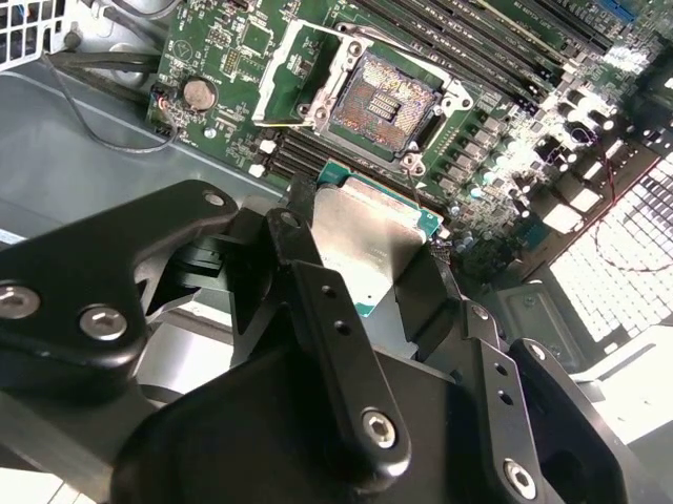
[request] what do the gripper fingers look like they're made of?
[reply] Black-coated metal, by the look of it
[request] How far does the camera sit from the point at 343,485, in cm? Just the number.
[reply] 6.1
[request] how far away is the spot seen at 269,79 from the camera in this shot
In cm, please. Just the number.
[reply] 27.4
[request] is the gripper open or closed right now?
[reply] Partly open, fingers around a chip
[request] Identify whichever of the point at 477,324 and the point at 81,101 lies farther from the camera.
[reply] point at 81,101
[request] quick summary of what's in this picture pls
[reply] A black robot gripper is holding a flat metal-topped processor near an open CPU socket on a green motherboard inside a computer chassis.
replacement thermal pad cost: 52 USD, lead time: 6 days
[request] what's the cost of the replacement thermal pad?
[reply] 52 USD
